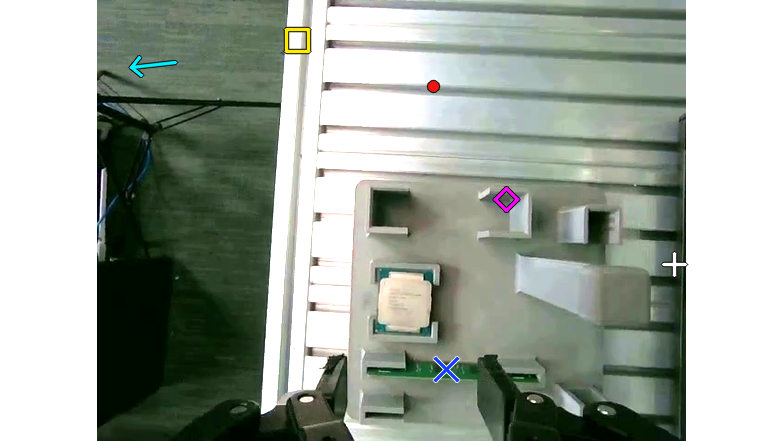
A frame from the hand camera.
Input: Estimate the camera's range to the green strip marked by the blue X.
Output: 298 millimetres.
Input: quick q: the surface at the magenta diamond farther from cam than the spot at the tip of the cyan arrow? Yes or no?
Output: No.
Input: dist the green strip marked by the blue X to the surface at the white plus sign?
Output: 219 millimetres.
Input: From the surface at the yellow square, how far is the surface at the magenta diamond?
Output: 237 millimetres.
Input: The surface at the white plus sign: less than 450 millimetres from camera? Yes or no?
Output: Yes.
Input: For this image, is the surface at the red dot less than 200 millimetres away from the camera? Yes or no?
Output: No.
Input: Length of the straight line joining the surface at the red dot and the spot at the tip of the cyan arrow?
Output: 1348 millimetres.
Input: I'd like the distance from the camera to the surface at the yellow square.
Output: 332 millimetres.
